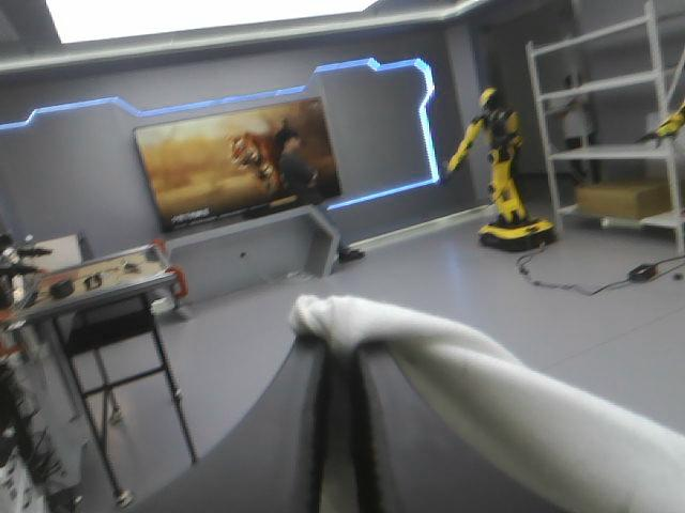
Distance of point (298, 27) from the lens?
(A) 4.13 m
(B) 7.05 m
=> A
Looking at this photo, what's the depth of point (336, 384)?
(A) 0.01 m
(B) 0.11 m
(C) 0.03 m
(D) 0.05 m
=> B
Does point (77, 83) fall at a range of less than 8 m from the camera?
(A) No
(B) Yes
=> B
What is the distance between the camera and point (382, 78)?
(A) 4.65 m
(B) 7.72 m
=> A
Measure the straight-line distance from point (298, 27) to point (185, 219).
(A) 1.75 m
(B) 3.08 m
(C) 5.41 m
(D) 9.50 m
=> A
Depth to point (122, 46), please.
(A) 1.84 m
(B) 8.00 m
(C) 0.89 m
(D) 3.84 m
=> D
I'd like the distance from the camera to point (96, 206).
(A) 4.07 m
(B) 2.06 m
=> A
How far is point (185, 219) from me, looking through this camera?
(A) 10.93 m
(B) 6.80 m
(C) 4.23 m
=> C
